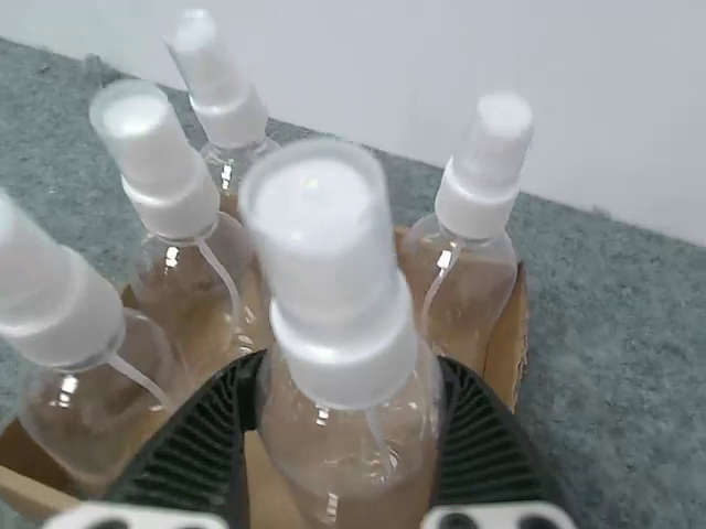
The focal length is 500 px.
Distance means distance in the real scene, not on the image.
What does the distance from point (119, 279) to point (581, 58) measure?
12.64 inches

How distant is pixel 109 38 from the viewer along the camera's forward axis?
0.443m

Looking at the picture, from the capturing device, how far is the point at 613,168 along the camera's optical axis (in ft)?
1.199

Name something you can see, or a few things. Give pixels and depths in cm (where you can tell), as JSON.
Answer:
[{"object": "white wall", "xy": [463, 55], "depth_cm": 34.9}, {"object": "clear bottle", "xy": [337, 364]}]

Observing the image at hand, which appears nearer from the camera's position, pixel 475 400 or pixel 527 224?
pixel 475 400

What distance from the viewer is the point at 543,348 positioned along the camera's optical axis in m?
0.286

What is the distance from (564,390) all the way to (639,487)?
0.055 meters

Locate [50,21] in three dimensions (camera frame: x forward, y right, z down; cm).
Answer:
(44.6, -28.2, -22.0)

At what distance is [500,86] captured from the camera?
353 millimetres

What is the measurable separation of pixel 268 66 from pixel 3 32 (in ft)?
0.945

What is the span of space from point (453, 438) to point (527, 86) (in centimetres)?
31.1

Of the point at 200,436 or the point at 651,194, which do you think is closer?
the point at 200,436

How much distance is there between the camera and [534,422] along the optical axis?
0.257 meters

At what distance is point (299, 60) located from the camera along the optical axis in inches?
15.60

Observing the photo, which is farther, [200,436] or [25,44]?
[25,44]

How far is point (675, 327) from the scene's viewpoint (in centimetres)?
30.0

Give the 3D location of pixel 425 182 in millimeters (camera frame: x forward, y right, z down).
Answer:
(397, 50, -67)

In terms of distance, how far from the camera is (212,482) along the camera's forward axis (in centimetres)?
8.5
